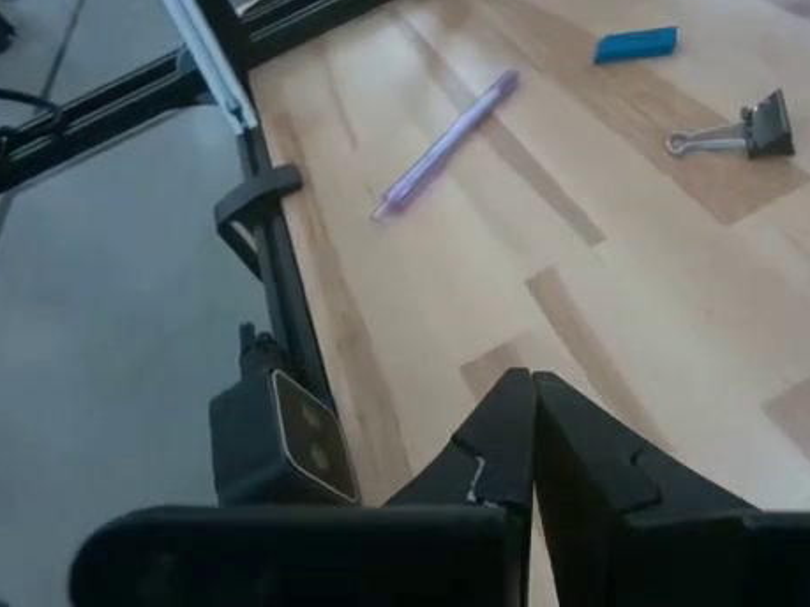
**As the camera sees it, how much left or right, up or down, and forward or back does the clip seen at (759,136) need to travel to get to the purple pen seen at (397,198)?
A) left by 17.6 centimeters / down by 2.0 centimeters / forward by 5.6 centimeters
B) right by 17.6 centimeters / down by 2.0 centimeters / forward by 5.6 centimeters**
A)

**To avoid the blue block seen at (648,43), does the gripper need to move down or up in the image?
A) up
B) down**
B)

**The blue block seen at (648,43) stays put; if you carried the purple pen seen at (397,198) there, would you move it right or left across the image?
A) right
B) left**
A)

